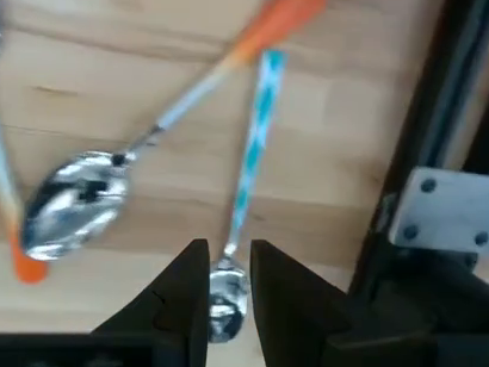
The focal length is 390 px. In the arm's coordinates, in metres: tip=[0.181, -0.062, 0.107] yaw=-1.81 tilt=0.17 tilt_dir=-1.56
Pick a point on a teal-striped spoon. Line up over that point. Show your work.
Teal-striped spoon: pixel (252, 154)
Spot straight below the gripper: (181, 161)
Gap right in the image ≈ 0.042 m
Gap up in the image ≈ 0.002 m
Image right, in the arm's axes = (cos(yaw), sin(yaw)) = (cos(-1.81), sin(-1.81)) = (-0.237, -0.972)
Image up, in the arm's axes = (-sin(yaw), cos(yaw)) = (0.972, -0.237)
Move = gap right × image right + gap up × image up = 0.042 × (-0.237, -0.972) + 0.002 × (0.972, -0.237) = (-0.008, -0.041) m
Goal = tip + move = (0.181, -0.062) + (-0.008, -0.041) = (0.173, -0.103) m
Length of the move = √((-0.008)² + (-0.041)²) = 0.042 m
Lined up before the move (within 0.02 m)? 0.042 ≥ 0.02, so no
